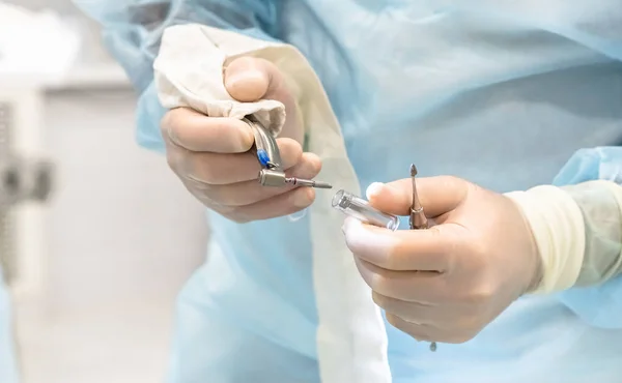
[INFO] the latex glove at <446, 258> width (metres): 0.09
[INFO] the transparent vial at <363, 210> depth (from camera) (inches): 24
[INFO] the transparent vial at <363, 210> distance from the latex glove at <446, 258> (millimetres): 54
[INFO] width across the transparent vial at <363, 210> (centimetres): 1
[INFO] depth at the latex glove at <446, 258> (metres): 0.60
